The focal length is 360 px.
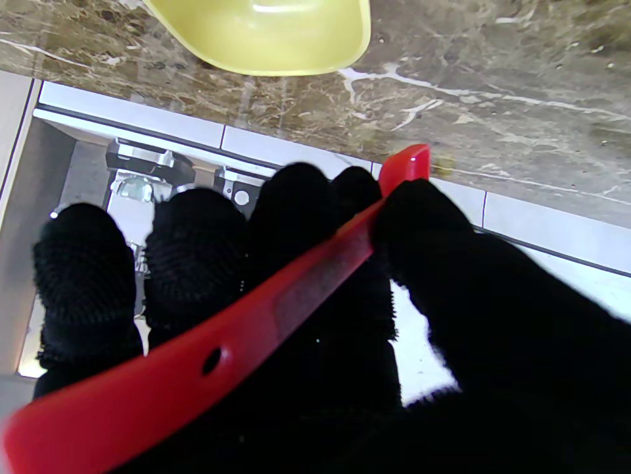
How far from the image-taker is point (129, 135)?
0.455 meters

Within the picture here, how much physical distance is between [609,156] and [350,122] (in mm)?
219

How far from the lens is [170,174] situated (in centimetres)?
46.8

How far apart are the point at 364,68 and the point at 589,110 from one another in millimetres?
154

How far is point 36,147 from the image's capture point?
1.397 feet

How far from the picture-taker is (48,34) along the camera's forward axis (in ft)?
0.823

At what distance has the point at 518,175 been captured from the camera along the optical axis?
0.423 m

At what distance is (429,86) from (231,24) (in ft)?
0.486

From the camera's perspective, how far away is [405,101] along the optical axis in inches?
11.35

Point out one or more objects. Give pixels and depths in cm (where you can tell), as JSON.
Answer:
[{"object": "yellow bowl", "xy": [267, 30], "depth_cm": 17.6}, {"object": "red spoon", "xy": [228, 348]}]

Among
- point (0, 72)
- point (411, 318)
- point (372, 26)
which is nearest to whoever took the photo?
point (372, 26)

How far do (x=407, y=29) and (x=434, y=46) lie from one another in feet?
0.069

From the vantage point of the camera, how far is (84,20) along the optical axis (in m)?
0.228

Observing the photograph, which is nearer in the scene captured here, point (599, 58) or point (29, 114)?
point (599, 58)

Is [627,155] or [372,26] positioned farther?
[627,155]

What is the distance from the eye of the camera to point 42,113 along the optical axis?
16.61 inches

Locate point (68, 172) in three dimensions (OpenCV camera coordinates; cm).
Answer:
(-33.1, -8.7, 44.1)

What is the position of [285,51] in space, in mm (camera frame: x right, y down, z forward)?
(-16, -94, 181)
